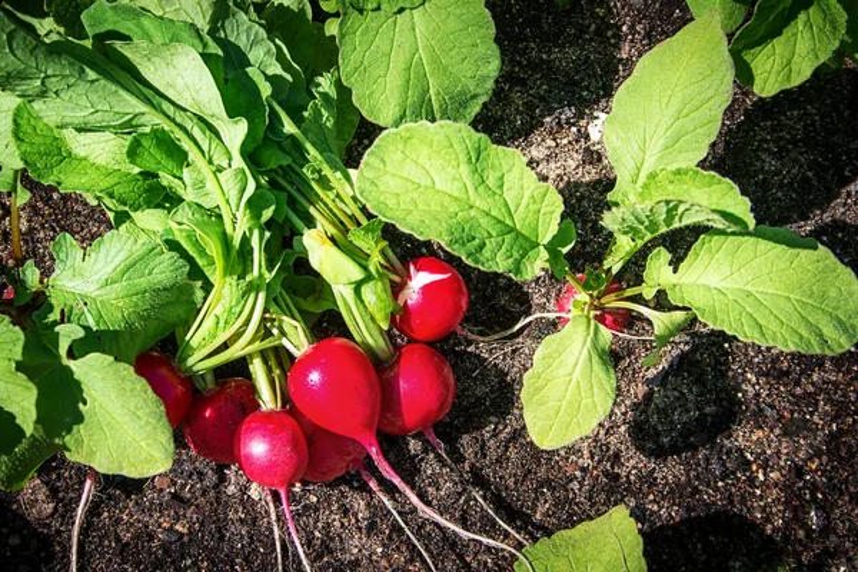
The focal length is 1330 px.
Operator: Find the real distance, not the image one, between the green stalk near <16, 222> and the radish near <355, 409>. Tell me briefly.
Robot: roughly 0.124 meters
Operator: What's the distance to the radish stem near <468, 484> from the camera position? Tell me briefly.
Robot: Around 0.421 meters.
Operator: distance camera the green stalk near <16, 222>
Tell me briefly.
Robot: Approximately 0.414 meters.
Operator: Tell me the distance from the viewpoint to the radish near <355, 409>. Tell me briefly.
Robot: Looks like 0.386 meters.
